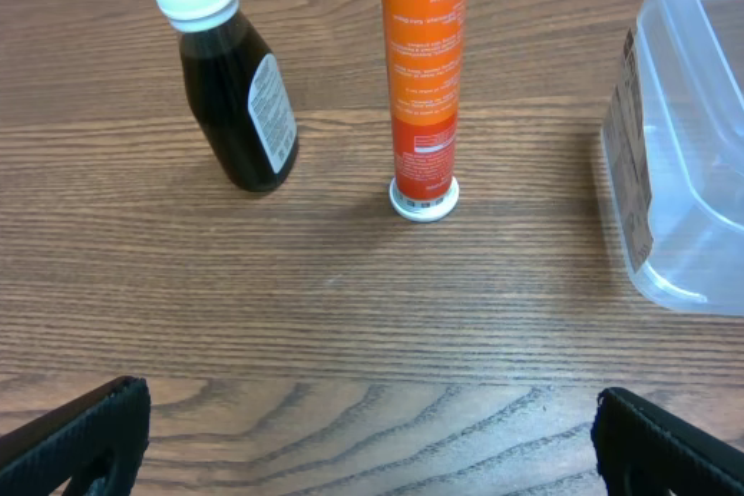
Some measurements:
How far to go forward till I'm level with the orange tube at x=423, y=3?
Approx. 8.4 cm
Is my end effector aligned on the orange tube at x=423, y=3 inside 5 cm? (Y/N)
N
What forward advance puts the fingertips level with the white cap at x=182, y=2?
Approx. 11.7 cm
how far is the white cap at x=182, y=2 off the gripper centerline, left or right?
Left 6.7 cm
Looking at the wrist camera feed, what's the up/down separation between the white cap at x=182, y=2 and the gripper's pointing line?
Up 7.6 cm
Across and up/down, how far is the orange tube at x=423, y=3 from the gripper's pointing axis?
Right 1.6 cm, up 7.5 cm
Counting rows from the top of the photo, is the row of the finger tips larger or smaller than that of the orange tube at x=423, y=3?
Larger
